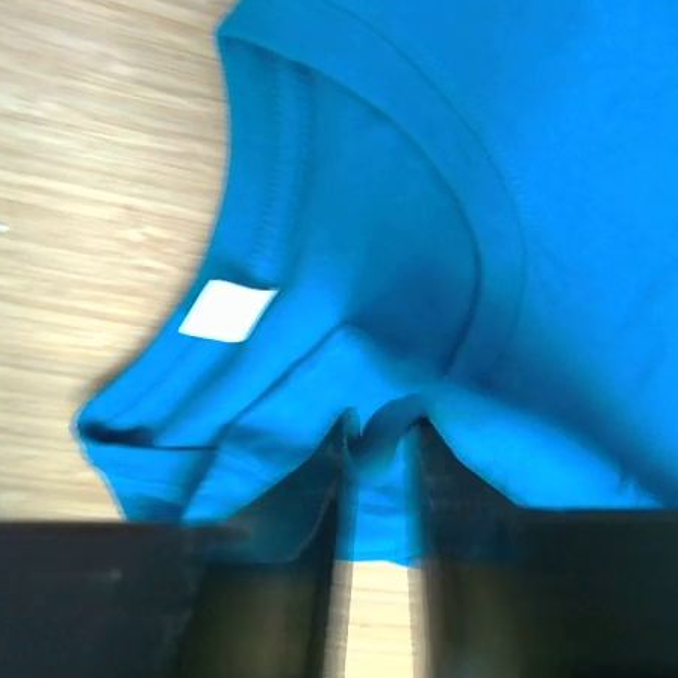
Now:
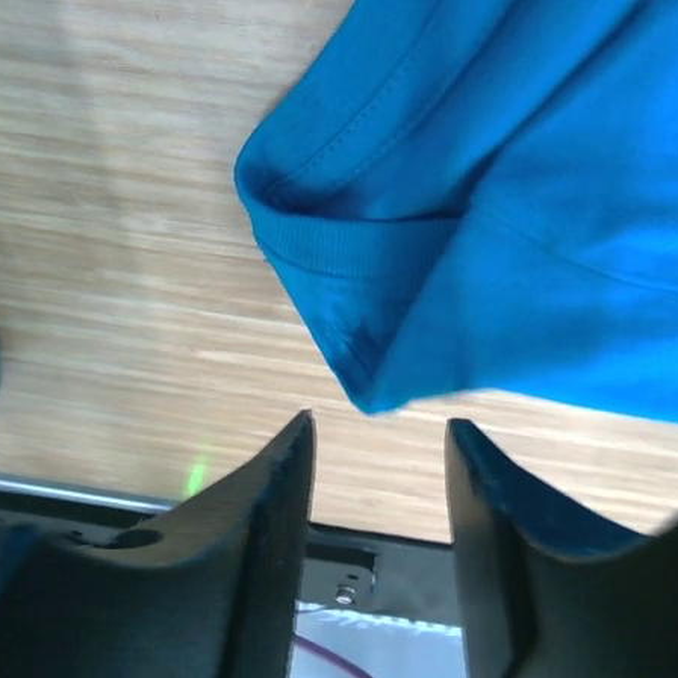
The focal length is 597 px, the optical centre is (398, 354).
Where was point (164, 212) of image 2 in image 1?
[24, 492]
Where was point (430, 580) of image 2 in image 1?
out of view
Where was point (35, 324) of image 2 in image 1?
out of view
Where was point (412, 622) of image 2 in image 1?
out of view
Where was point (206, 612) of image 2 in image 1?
on the gripper
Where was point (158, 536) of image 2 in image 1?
on the gripper
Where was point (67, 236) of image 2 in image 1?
out of view
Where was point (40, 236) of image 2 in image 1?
out of view
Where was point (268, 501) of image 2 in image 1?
on the gripper
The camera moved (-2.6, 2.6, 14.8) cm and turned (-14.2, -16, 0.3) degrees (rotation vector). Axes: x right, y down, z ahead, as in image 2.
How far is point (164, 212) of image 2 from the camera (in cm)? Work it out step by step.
Match in image 1: (24, 492)
Lens distortion: small
Corrected for the turn = (24, 492) rotated by (14.2, 16, -0.3) degrees = (233, 335)
Disparity in y = 335 - 212 = 123 px
Pixels from centre = 335 - 354 = -19 px
Depth = (focal length * move down - pixels from centre * move ahead) / disparity = (597 * 2.6 - (-19) * 14.8) / 123 = (1552.2 - (-281.2)) / 123 = 1833.4 / 123 = 14.9 cm
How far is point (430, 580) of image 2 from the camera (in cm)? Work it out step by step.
Match in image 1: out of view, so can't triangulate
Depth ≈ 30.4 cm
